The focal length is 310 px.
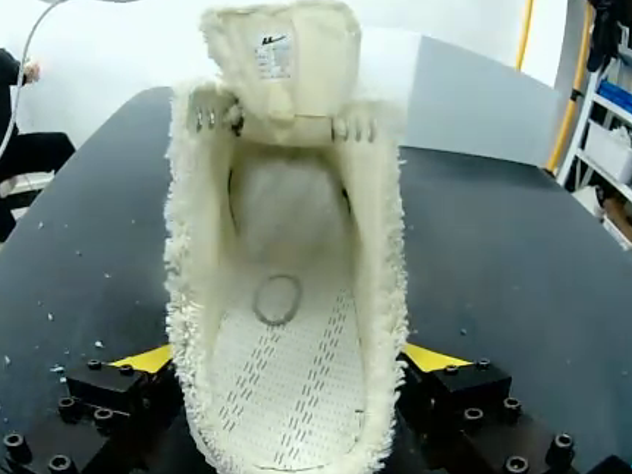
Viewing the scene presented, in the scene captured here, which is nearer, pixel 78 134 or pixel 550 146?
pixel 550 146

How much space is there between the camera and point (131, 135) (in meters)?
0.31

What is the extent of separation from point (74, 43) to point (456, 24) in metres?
1.92

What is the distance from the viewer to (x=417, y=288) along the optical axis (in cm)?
17.5

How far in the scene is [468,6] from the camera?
1148 mm

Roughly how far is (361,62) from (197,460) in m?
0.48

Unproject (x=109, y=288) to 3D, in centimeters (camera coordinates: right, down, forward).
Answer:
(-11.3, 2.8, 14.1)

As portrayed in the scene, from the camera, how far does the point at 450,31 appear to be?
124.3 centimetres

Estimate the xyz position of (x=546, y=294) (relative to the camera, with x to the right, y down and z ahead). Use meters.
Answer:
(0.174, 0.042, 0.183)

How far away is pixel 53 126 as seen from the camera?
1.12 m

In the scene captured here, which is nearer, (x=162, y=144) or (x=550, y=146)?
(x=162, y=144)

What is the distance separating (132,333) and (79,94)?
1629 millimetres

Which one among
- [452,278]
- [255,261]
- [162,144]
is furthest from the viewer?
[162,144]

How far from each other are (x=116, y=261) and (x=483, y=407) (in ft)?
0.63

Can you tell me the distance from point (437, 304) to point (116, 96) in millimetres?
1598

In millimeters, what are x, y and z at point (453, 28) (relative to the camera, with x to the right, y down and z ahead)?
(744, -1080, 1234)

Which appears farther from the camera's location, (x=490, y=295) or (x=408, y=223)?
(x=408, y=223)

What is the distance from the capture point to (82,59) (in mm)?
982

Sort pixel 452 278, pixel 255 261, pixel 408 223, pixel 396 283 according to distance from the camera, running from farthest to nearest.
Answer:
1. pixel 408 223
2. pixel 452 278
3. pixel 255 261
4. pixel 396 283

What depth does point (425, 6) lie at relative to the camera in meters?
1.16

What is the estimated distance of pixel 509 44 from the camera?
4.200 feet

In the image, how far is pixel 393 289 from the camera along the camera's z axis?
0.321 feet

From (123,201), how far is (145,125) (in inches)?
7.73
